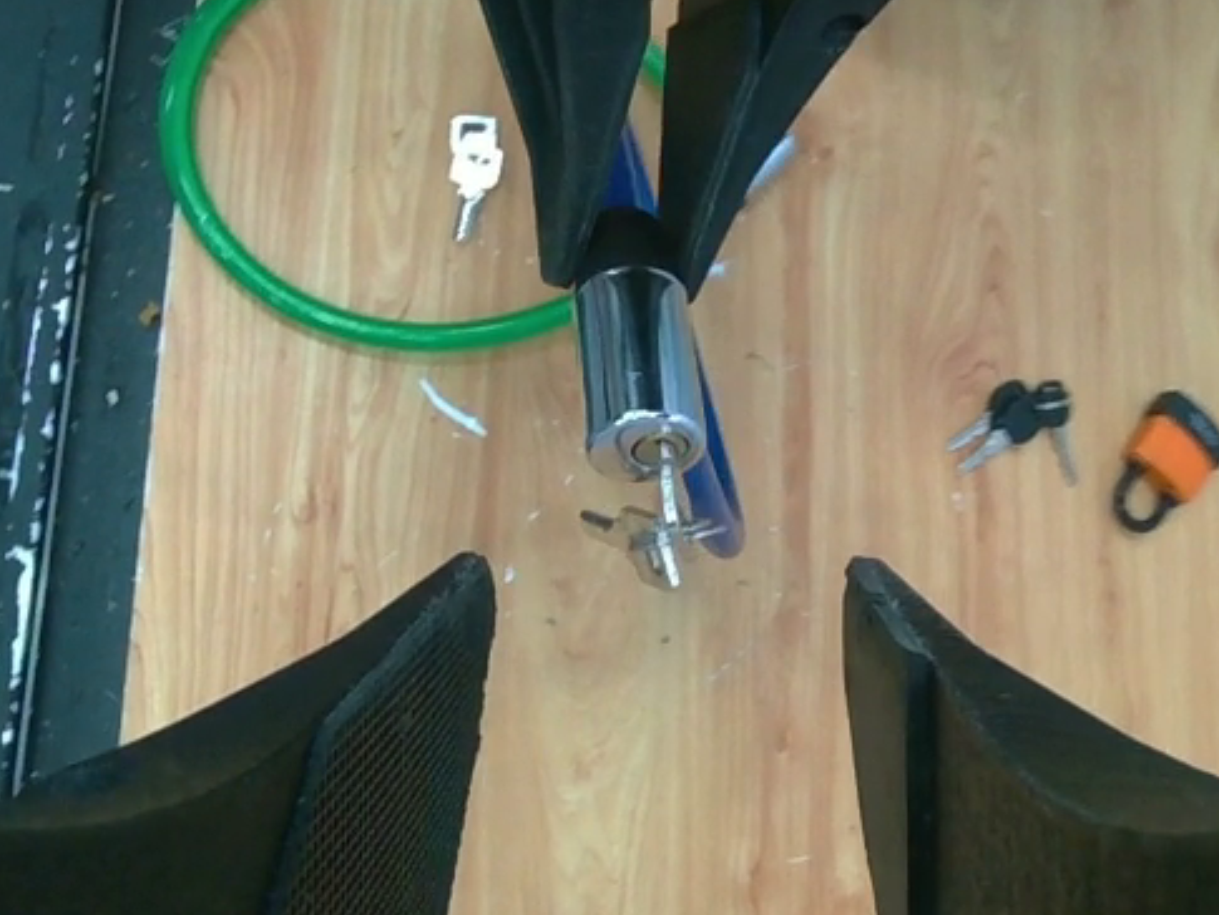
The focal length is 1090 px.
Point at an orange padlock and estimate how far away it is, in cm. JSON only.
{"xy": [1180, 446], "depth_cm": 55.1}
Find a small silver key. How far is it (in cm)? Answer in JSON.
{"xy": [476, 131], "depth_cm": 46.0}
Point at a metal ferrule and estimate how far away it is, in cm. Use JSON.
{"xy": [647, 428], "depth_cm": 20.9}
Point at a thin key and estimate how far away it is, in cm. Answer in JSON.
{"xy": [1054, 398], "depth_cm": 53.8}
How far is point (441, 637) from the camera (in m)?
0.118
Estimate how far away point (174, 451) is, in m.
0.405
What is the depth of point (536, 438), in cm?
45.5
